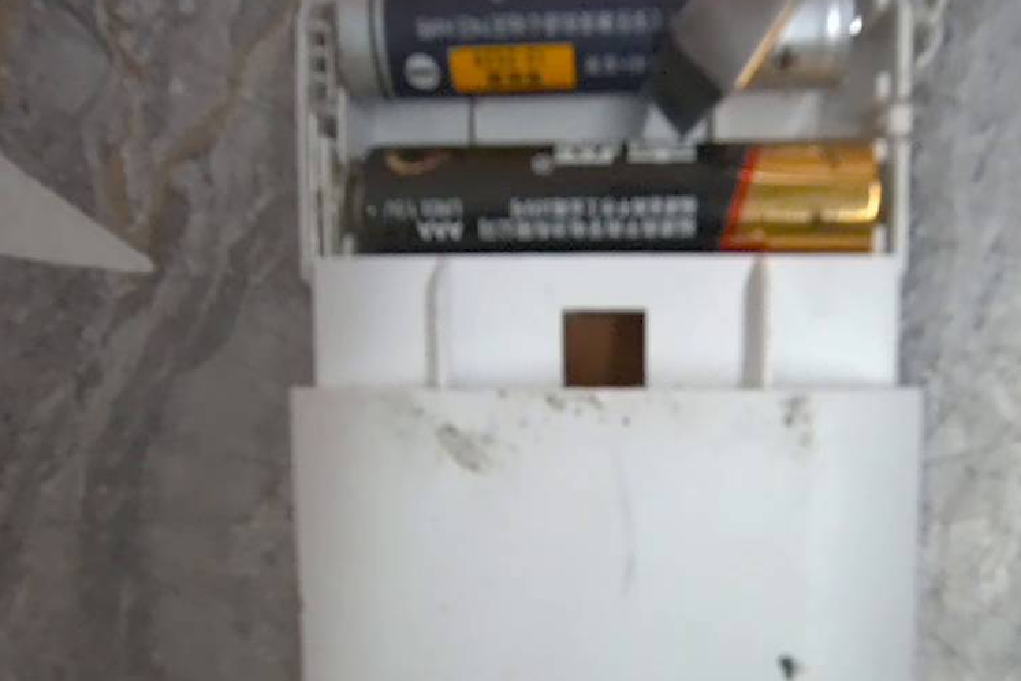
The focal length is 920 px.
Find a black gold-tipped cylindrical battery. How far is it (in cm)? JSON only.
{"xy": [517, 198], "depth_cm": 7.8}
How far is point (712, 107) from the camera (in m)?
0.077
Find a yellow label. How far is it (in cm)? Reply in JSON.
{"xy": [536, 67], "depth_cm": 7.7}
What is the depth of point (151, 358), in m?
0.091
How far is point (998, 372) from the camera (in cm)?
9.0
